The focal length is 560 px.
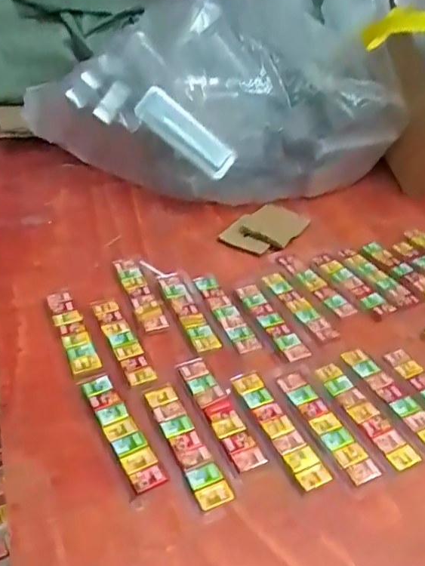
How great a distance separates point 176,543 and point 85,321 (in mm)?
243

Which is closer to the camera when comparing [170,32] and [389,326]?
[389,326]

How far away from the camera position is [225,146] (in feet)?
2.394

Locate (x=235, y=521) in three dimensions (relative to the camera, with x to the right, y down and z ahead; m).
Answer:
(0.016, 0.171, 0.398)

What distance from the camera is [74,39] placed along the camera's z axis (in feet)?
3.302

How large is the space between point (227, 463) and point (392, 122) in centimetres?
54.5

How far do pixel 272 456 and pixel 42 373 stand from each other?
216 millimetres

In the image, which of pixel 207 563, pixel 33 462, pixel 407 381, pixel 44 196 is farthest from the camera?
pixel 44 196

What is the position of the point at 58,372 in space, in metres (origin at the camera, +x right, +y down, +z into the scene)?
(-0.138, 0.080, 0.498)

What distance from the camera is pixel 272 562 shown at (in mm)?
378

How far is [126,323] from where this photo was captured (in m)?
0.555

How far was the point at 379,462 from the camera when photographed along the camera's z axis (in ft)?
1.461

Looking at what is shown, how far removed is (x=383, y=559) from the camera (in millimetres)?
387

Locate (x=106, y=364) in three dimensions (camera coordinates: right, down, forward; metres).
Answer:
(-0.098, 0.075, 0.509)

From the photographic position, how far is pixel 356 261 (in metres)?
0.670

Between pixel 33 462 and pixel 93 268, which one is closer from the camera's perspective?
pixel 33 462

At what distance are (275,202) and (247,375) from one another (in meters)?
0.343

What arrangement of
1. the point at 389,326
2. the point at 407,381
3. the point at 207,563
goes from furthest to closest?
the point at 389,326, the point at 407,381, the point at 207,563

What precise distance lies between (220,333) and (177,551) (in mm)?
223

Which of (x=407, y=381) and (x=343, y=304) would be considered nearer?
(x=407, y=381)

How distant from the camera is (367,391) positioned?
505mm

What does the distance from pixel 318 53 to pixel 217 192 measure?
0.725ft

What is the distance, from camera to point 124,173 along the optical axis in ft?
2.669
